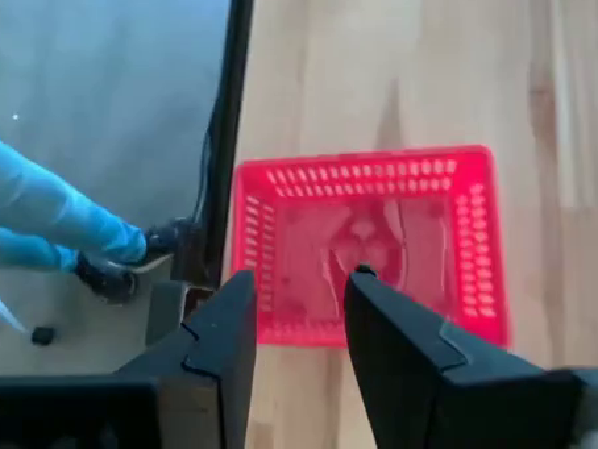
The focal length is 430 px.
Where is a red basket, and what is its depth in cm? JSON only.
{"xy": [393, 211], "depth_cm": 29.9}
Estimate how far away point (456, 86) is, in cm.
30.8
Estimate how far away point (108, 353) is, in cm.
120.4
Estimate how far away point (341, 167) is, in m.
0.272
